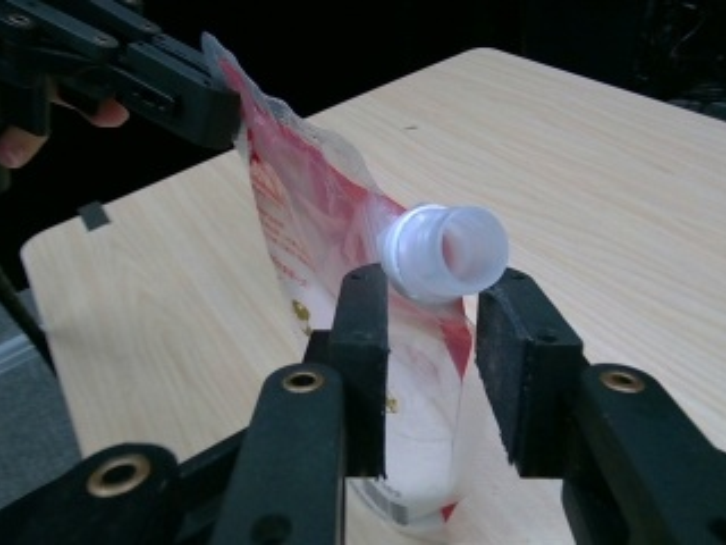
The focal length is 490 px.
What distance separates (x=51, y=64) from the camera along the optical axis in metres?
0.158

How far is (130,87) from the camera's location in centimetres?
17.2

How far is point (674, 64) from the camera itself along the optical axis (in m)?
1.618

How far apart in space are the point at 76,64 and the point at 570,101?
498 mm

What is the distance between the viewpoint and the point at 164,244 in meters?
0.435

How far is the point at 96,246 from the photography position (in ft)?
1.458

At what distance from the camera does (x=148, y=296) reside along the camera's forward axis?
38.9 centimetres

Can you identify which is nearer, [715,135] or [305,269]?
[305,269]

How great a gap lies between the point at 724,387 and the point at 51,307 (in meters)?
0.468

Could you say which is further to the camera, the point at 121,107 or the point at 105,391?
the point at 105,391

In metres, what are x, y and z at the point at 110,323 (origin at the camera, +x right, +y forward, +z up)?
(-0.186, 0.374, -0.038)

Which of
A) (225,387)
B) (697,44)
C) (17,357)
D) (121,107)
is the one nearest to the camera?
(121,107)

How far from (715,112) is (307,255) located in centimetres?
195.8

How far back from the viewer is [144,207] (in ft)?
1.575

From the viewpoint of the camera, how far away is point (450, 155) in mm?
477

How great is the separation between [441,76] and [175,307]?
0.428 meters

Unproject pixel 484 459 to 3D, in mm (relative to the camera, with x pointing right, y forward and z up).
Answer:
(65, 261, -100)

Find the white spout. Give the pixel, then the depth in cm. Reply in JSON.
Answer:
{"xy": [445, 248], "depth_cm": 8.1}
